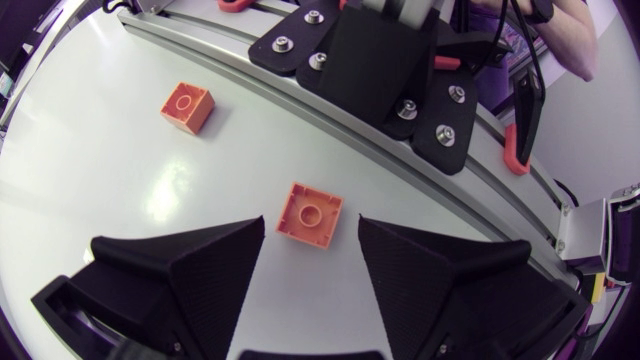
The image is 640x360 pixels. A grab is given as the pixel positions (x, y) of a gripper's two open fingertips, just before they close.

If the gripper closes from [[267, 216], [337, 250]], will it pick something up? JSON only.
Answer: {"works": true}

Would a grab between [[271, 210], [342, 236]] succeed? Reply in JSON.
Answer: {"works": true}

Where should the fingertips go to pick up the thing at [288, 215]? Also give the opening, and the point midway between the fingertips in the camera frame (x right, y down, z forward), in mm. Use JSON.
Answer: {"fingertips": [[269, 203], [348, 230]], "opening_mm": 54, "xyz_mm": [-1, 35, 143]}

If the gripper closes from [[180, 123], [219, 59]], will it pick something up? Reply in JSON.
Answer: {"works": false, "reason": "finger_hits_object"}

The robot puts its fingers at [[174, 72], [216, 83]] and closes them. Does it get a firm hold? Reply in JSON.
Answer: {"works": false, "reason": "misses"}

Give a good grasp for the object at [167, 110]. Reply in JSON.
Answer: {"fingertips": [[168, 145], [214, 83]]}

